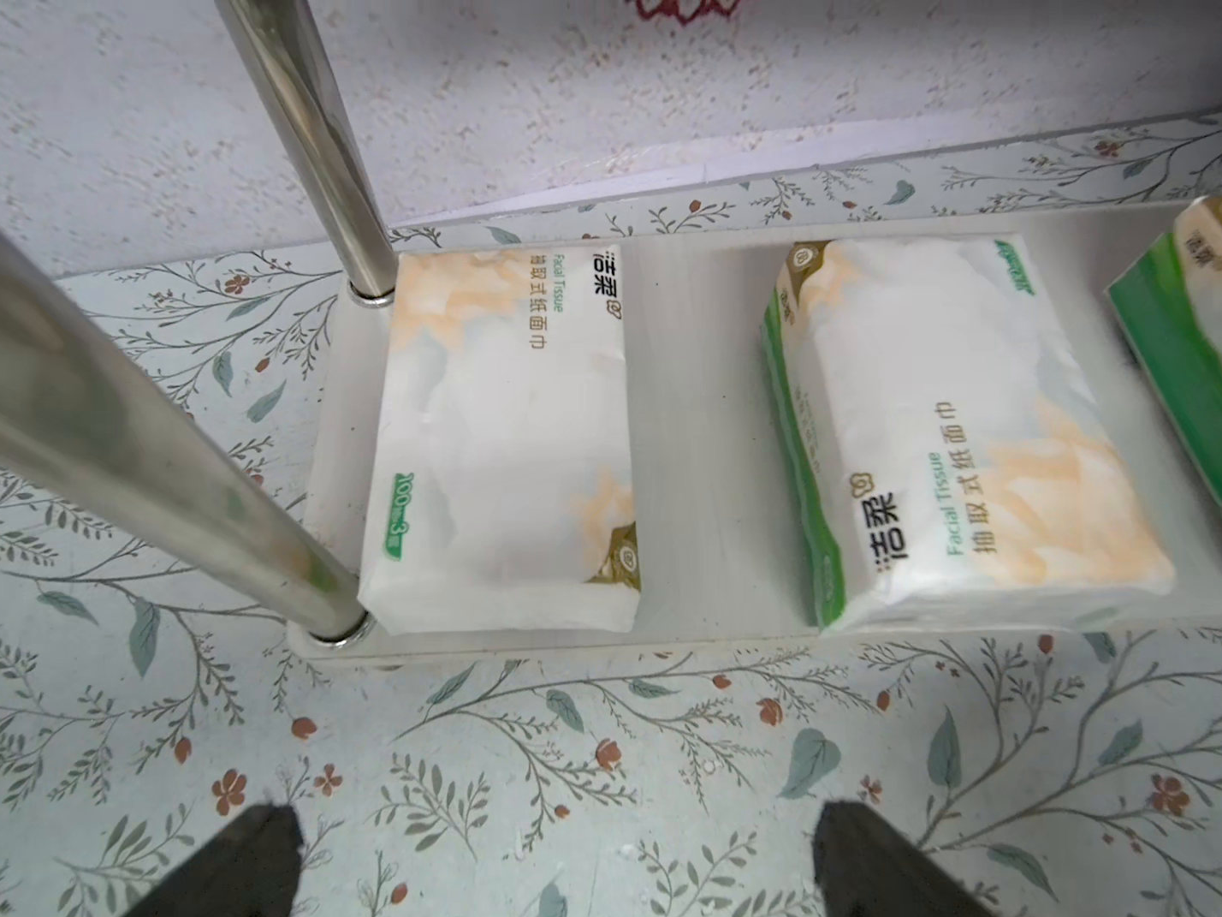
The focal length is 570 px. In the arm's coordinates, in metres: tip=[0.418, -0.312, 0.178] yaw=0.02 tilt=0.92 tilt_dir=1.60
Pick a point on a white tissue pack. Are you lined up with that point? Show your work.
White tissue pack: at (500, 511)
Where the gripper would land, going straight down: (581, 816)
Error right in the picture ≈ -0.021 m
Error up in the picture ≈ 0.077 m
Picture right, in the arm's axes = (cos(yaw), sin(yaw)) = (cos(0.02), sin(0.02)) = (1.000, 0.020)
Picture up, in the arm's axes = (-sin(yaw), cos(yaw)) = (-0.020, 1.000)
Move = error right · picture right + error up · picture up = -0.021 · (1.000, 0.020) + 0.077 · (-0.020, 1.000) = (-0.023, 0.077) m
New position = tip + move = (0.418, -0.312) + (-0.023, 0.077) = (0.395, -0.235) m
Distance to move = √((-0.023)² + 0.077²) = 0.080 m
Lined up (within 0.02 m)? 0.080 ≥ 0.02, so no
